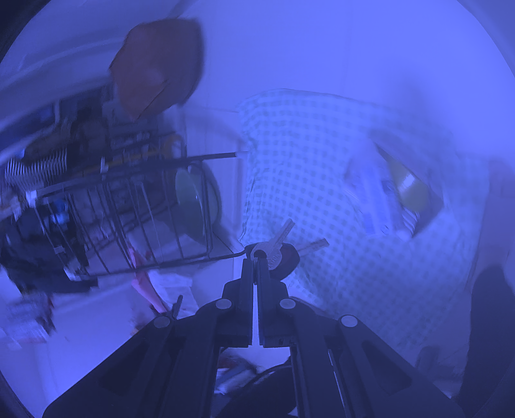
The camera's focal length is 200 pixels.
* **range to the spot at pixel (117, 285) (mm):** 2579
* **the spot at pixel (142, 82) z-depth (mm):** 559
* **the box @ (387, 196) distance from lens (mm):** 204
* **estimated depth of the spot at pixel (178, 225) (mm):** 936
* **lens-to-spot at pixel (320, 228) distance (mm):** 488
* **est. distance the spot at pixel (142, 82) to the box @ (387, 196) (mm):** 866
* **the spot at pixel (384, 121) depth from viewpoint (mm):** 273
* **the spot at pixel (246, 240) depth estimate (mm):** 753
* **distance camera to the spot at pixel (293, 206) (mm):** 540
